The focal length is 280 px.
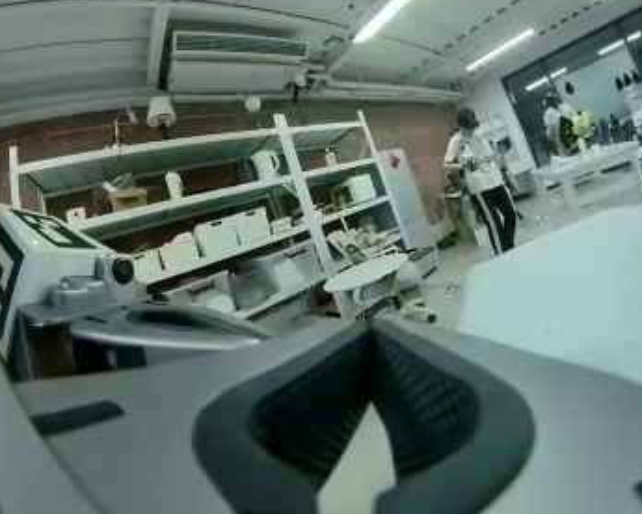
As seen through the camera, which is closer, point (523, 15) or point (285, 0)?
point (285, 0)

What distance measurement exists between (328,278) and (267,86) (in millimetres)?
2090

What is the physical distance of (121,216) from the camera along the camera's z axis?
1.634 m

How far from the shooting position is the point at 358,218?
9.875 feet

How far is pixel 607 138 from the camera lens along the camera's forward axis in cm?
289.7

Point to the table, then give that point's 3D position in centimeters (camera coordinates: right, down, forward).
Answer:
(615, 287), at (49.1, 9.0, 33.7)

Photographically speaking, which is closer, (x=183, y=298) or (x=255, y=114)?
(x=183, y=298)

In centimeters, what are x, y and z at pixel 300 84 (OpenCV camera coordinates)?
(-25.6, -167.5, 243.9)

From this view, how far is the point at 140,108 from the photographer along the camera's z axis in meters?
2.185

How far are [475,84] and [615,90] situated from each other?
251.3 centimetres

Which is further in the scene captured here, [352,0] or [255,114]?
[255,114]

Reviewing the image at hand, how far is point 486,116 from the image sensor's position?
13.193ft

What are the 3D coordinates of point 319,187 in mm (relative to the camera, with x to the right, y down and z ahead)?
(-33, -772, 3086)

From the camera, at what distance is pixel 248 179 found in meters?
2.177

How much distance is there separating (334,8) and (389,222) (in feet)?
7.494

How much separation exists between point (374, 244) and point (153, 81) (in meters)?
2.589

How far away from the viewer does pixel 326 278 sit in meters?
2.319

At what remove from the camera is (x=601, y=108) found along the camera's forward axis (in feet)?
8.985
